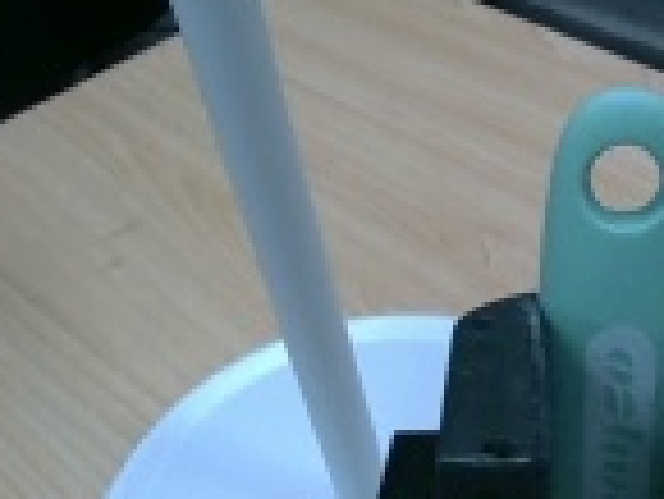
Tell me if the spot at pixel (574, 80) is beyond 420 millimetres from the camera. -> Yes.
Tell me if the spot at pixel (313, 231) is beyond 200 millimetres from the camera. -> Yes.
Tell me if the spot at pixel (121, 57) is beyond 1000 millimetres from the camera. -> Yes.
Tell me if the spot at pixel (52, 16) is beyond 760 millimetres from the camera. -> Yes.
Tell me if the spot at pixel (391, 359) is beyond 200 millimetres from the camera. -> Yes.
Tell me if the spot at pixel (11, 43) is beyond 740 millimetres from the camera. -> Yes.
